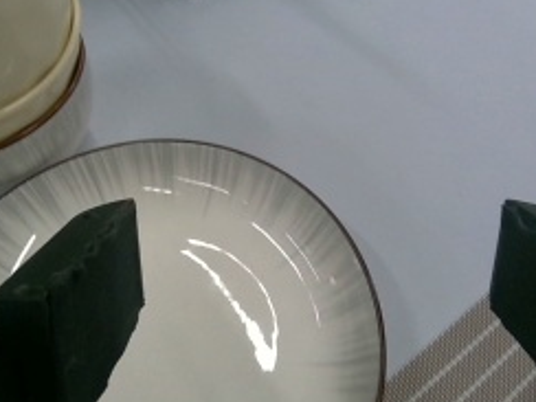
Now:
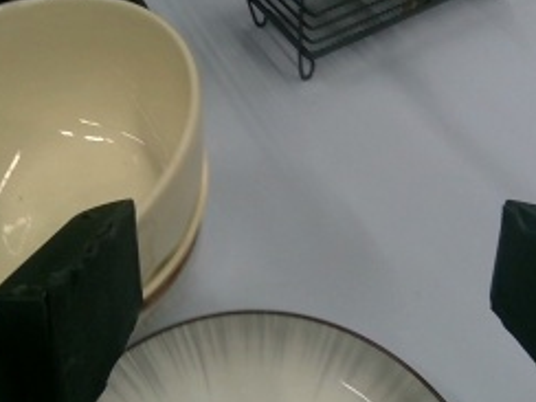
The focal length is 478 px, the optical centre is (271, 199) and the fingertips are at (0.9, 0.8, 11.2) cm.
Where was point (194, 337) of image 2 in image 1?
[88, 166]
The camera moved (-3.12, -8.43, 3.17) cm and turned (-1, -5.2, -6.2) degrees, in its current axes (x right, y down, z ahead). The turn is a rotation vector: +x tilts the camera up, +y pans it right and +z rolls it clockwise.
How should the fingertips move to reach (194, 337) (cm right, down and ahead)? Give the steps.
In image 1: (88, 166)
Lens distortion: small
Without the rotation = (88, 166) rotated by (1, 5.2, 6.2) degrees = (141, 142)
Disparity in y = 142 - 337 = -195 px
Pixels from centre = 142 - 199 = -57 px
Depth = (focal length · move down - pixels from centre · move ahead) / disparity = (478 · (-8.43) - (-57) · 3.17) / (-195) = (-4029.54 - (-180.69)) / (-195) = -3848.85 / (-195) = 19.7 cm
Right of the camera = (x - centre x) · depth / focal length = (194 - 271) · 19.7 / 478 = -3.2 cm
Down from the camera = (y - centre y) · depth / focal length = (337 - 199) · 19.7 / 478 = 5.7 cm
Offset = (right, down, depth) - fingertips = (-3.2, 5.7, 19.7) - (0.9, 0.8, 11.2) = (-4.1, 4.9, 8.5) cm
Between the fingers? no
